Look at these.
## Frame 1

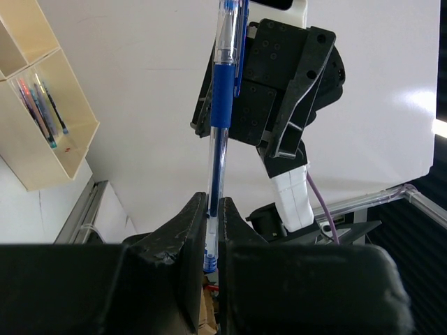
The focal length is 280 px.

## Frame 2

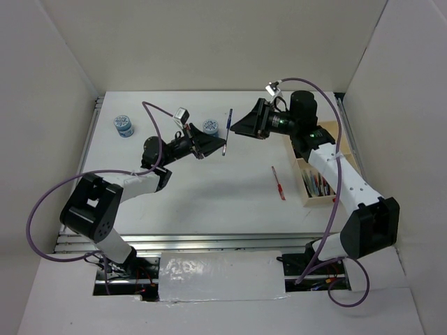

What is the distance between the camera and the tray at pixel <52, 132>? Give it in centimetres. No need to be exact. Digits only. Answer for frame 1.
54
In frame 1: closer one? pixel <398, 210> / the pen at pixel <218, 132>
pen at pixel <218, 132>
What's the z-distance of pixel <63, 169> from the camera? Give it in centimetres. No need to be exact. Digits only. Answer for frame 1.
42
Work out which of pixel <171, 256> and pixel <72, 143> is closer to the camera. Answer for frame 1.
pixel <171, 256>
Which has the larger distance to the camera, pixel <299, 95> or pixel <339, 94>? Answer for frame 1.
pixel <339, 94>
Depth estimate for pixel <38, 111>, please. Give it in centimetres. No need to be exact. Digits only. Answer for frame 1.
51
